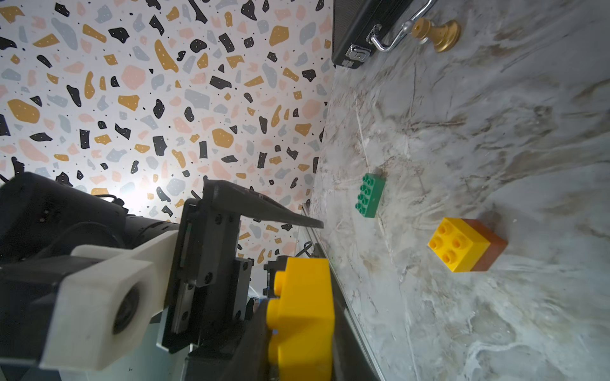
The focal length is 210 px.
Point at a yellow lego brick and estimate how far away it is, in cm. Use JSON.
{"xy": [304, 316], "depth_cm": 6.9}
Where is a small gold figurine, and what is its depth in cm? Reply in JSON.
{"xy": [435, 34], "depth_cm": 23.5}
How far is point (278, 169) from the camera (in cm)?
74.0
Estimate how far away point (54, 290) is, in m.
0.07
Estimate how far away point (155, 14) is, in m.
0.54
